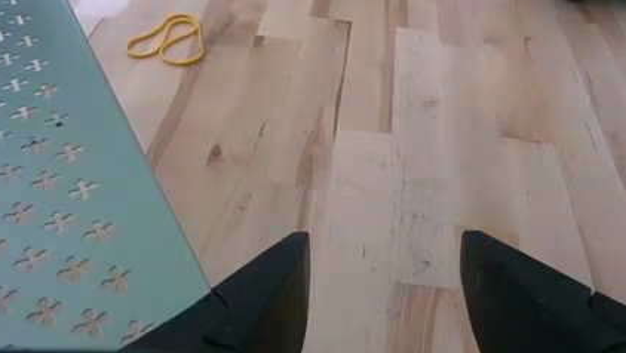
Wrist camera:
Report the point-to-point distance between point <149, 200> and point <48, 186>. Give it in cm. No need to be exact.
Just about 3 centimetres.

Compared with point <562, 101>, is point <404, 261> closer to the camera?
Yes

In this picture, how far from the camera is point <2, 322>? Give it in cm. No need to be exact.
Somewhere near 11 centimetres.

